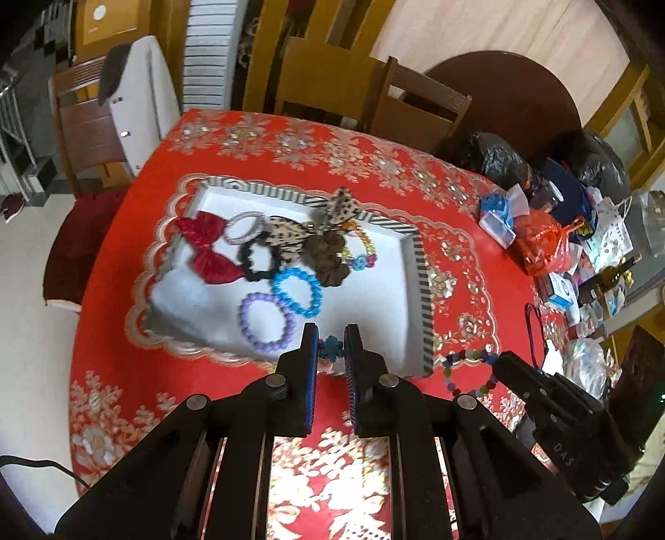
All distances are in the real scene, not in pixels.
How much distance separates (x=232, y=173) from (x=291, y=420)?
0.395m

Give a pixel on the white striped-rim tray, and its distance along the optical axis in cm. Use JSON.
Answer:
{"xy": [422, 283], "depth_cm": 34.2}

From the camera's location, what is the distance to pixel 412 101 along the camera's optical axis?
0.911 m

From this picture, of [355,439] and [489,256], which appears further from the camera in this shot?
[489,256]

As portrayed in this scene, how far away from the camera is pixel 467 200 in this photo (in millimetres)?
561

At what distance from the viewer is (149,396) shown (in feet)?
0.646

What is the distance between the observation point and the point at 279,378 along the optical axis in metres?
0.080

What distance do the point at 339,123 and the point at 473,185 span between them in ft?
2.054

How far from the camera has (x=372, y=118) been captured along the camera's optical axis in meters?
0.801

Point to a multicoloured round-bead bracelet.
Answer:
(468, 368)

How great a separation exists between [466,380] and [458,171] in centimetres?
57.4

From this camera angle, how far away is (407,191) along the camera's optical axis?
19.15 inches

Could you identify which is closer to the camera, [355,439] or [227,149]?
[355,439]

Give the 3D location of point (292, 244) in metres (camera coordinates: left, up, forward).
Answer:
(0.047, 0.034, 0.326)

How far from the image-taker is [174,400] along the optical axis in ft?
0.677

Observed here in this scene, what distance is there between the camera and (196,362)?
0.770 feet

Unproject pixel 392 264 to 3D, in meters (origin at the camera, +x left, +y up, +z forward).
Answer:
(-0.093, 0.011, 0.373)

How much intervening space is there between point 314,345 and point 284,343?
17.6 centimetres

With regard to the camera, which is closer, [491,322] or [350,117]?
[491,322]
